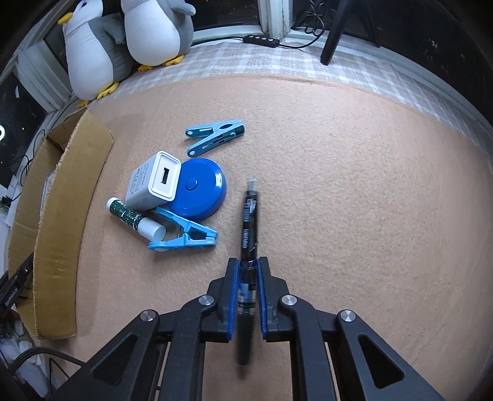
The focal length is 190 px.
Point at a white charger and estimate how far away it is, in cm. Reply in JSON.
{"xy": [153, 184], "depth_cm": 11.5}
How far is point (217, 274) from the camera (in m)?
0.130
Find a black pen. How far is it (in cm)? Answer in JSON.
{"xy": [247, 291], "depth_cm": 11.4}
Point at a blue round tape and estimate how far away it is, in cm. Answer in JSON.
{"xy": [201, 191], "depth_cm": 13.6}
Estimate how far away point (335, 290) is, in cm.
11.7
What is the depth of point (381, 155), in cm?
14.5
